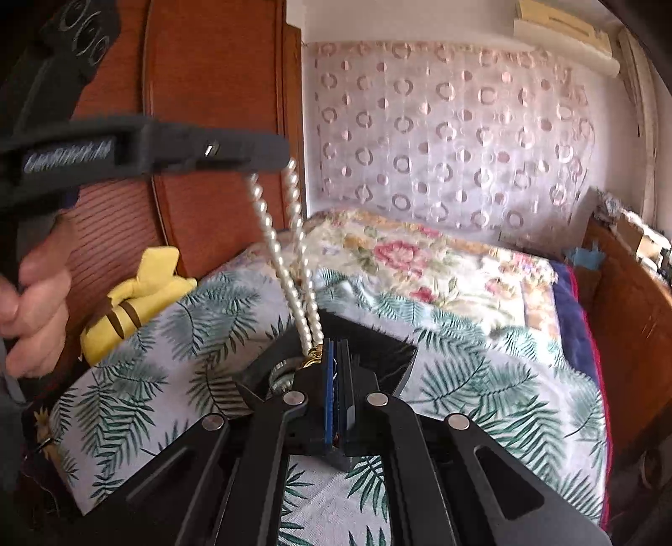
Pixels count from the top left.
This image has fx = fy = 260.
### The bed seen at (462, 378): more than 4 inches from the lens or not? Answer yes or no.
yes

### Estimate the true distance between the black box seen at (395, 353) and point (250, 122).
~45.3 inches

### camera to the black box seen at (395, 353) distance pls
~9.5 inches

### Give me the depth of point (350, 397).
~3.2 inches

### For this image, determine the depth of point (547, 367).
~9.7 inches

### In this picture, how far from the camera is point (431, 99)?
~56.1 inches

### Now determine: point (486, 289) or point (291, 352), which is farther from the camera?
point (486, 289)

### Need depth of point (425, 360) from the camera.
~11.3 inches

